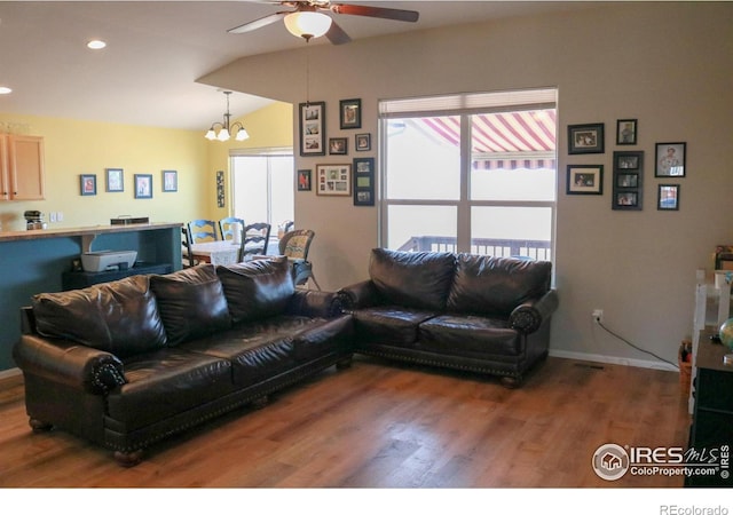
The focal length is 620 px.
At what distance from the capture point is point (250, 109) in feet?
29.8

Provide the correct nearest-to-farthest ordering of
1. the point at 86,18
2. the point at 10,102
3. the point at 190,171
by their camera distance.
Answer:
1. the point at 86,18
2. the point at 10,102
3. the point at 190,171

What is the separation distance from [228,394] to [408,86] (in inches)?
129

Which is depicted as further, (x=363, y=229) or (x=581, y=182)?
(x=363, y=229)

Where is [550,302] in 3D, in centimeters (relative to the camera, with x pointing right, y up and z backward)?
(139, -34, -470)

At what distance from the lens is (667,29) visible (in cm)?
446

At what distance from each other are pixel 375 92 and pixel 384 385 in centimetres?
282

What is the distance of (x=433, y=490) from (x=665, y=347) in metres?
2.77

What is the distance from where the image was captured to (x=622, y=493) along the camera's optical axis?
278cm

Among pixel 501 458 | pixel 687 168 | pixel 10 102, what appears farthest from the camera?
pixel 10 102

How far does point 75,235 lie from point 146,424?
2.21 metres

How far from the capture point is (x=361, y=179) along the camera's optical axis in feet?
19.5

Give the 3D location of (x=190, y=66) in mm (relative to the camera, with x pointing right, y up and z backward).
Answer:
(-1912, 2074, -6730)

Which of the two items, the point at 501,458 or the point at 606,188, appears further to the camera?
the point at 606,188

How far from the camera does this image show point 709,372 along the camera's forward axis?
8.04 ft

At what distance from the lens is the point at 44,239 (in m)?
4.64

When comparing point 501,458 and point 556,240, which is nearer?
point 501,458

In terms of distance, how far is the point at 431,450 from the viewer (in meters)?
3.29

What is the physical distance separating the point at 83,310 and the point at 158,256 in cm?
224

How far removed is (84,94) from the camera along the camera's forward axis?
7168mm

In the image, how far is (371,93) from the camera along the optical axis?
228 inches

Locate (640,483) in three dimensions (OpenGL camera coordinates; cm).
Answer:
(128, -106, -289)

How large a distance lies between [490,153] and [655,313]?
73.6 inches
